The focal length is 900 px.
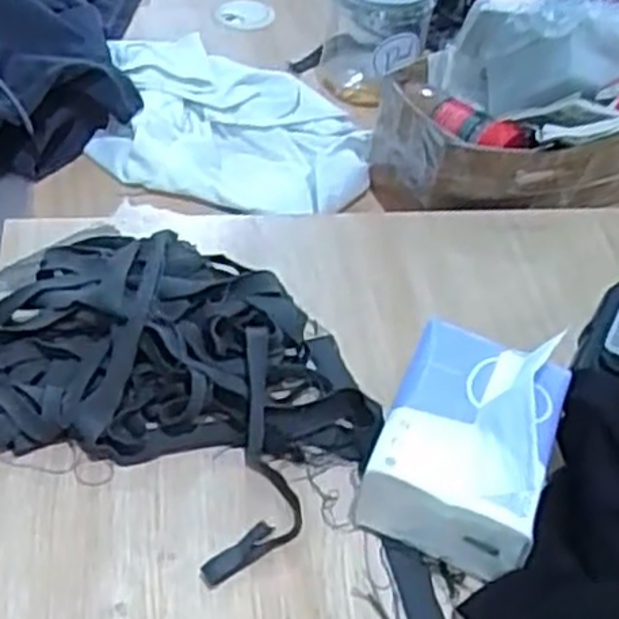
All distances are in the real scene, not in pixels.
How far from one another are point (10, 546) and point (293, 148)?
443 millimetres

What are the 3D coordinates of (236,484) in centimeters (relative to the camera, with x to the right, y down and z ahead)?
(-4.2, 10.0, 51.4)

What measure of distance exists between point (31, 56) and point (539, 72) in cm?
40.7

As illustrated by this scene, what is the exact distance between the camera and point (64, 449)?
1.675 feet

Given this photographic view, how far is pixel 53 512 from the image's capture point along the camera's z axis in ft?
1.602

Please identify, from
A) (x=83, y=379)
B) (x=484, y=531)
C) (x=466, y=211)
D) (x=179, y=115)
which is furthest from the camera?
(x=179, y=115)

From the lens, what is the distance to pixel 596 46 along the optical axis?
2.333 feet

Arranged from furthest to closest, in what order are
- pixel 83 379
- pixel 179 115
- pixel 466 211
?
pixel 179 115 > pixel 466 211 > pixel 83 379

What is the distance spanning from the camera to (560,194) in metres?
0.730

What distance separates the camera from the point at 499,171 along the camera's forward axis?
689 millimetres

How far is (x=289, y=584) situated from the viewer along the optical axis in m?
0.476

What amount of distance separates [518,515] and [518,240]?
0.274 m

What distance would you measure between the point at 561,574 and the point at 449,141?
0.334 m

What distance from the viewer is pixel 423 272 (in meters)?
0.653

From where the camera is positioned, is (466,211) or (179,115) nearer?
(466,211)

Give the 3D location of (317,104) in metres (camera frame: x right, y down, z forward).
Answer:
(0.006, -0.187, 0.827)

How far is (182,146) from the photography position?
0.766m

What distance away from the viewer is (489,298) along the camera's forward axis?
0.646m

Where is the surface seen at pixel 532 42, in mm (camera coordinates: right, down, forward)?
(168, -204, 710)

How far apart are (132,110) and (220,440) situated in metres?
0.346

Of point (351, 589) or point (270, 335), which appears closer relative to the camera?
point (351, 589)

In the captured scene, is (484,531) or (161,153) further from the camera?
(161,153)

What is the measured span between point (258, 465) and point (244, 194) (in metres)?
0.290
